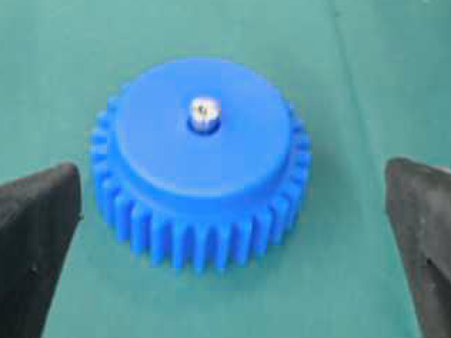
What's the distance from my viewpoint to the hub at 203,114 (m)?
Its depth is about 0.364 m.
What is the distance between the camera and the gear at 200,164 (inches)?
14.0 in, roughly.
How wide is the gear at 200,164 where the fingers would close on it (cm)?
8.8 cm
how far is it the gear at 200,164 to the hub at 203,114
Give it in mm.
Roughly 21 mm.
